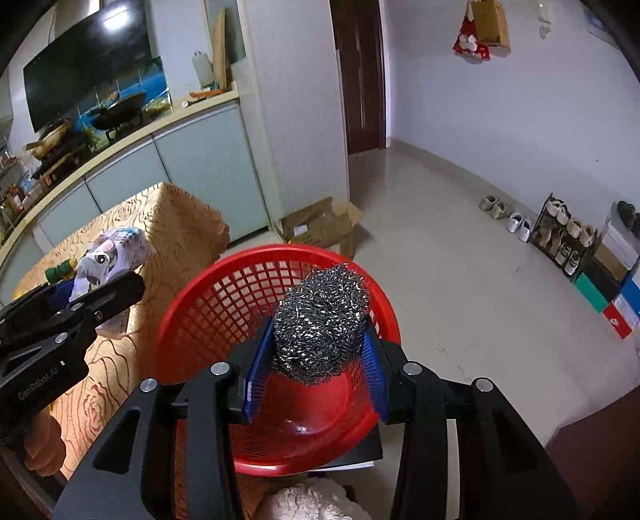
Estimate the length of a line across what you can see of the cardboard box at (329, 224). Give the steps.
Physical size ~ 26.7 cm
Opposite edges: (290, 214), (352, 231)
Apparent size = sqrt((352 - 290)**2 + (231 - 214)**2) = 64 px
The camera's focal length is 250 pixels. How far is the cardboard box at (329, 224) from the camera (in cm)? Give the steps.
Depth = focal length * physical size / apparent size = 250 * 26.7 / 64 = 104.3 cm
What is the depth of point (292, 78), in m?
0.641
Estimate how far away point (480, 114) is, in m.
1.152
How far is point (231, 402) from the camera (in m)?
0.063
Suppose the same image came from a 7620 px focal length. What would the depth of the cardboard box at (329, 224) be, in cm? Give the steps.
Depth = focal length * physical size / apparent size = 7620 * 26.7 / 64 = 3179.0 cm
